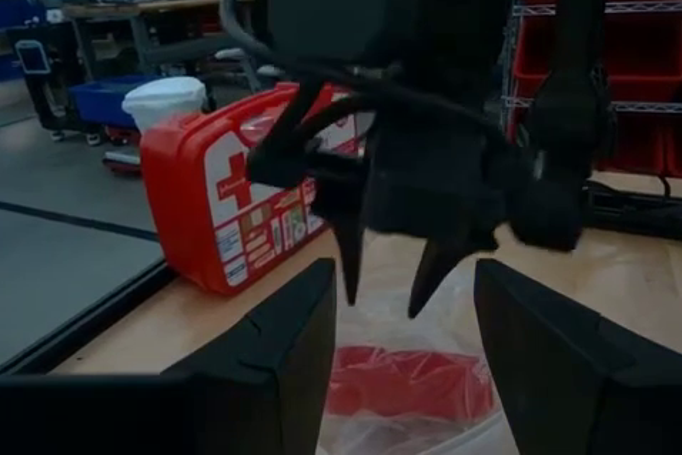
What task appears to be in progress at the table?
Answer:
Handling a clear plastic bag
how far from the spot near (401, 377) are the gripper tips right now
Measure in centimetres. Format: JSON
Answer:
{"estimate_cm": 21.6}
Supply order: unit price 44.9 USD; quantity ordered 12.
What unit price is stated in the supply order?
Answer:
The stated unit price is 44.9 USD.
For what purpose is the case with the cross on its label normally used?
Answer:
Storing first aid supplies
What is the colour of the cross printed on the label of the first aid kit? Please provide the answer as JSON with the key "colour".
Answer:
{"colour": "red"}
